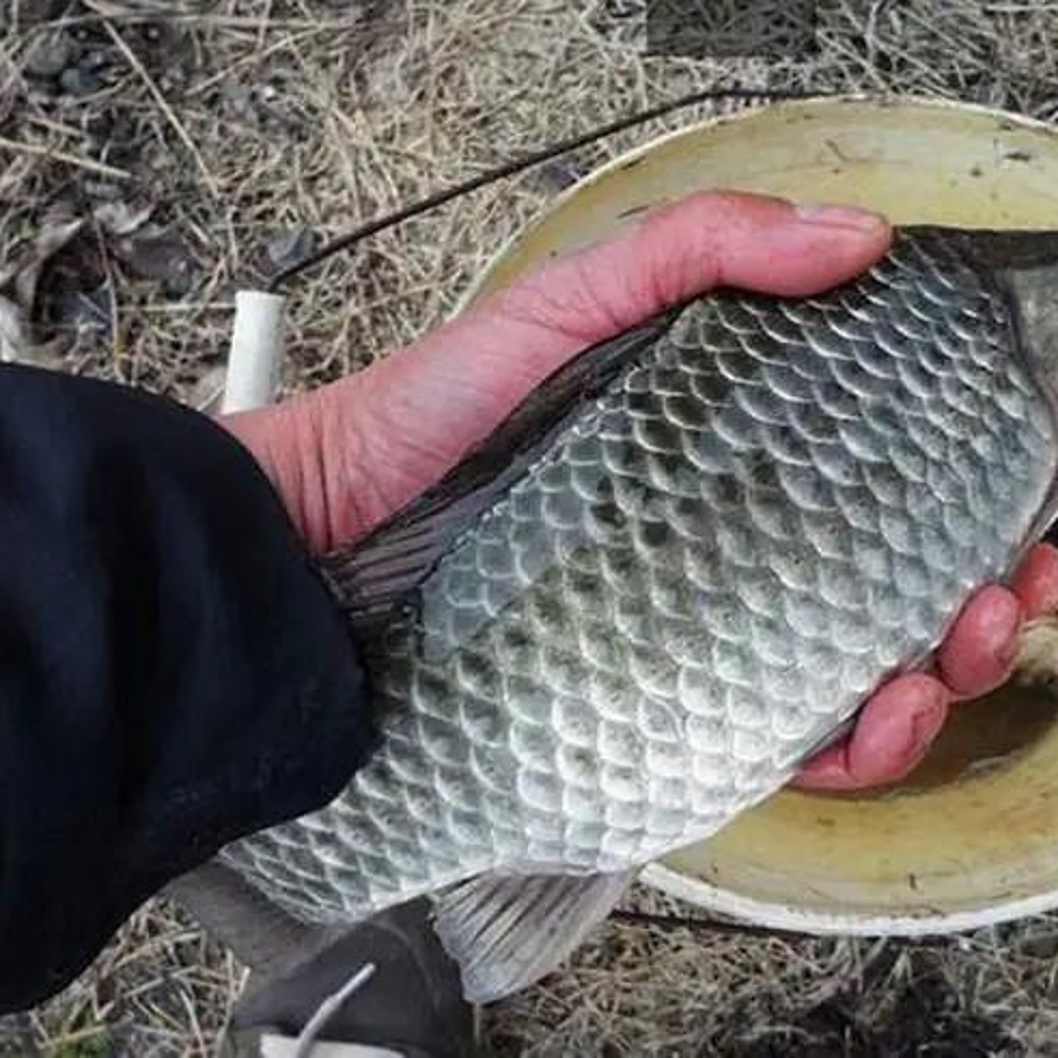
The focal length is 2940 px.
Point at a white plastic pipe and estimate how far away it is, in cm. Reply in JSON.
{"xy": [255, 352], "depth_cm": 105.4}
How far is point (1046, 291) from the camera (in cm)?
95.8
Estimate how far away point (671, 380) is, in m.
0.93
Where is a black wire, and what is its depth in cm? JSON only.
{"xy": [522, 166], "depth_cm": 113.7}
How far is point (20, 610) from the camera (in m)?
0.85
